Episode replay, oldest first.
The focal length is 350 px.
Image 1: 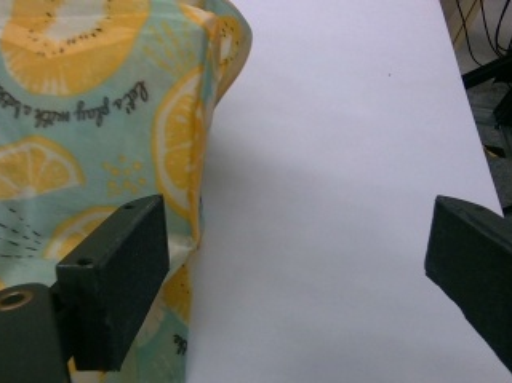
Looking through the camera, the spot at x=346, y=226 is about 17.2 cm away.
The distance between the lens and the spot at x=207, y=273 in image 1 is 15.4 cm.
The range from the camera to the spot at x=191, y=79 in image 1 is 13.8 cm.
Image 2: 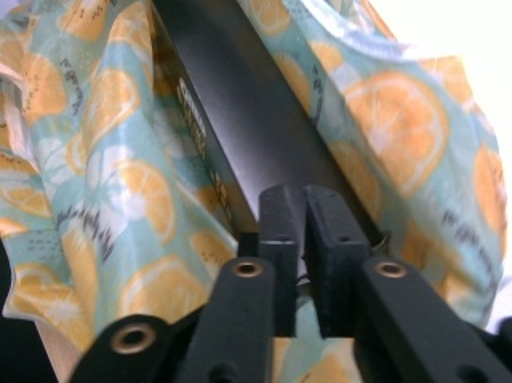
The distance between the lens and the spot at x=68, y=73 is 19.1 cm.
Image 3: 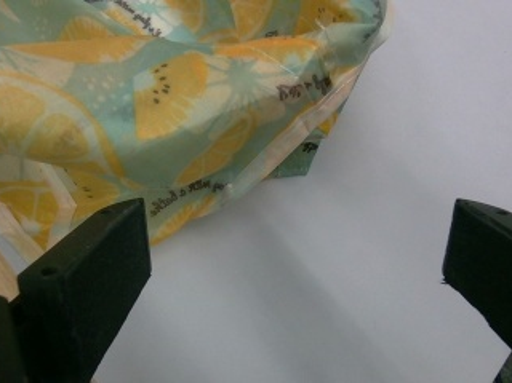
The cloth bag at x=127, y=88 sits 9.6 cm from the camera.
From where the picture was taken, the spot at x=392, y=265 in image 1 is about 15.9 cm away.
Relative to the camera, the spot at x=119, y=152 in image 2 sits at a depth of 14.2 cm.
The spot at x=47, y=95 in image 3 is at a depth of 8.7 cm.
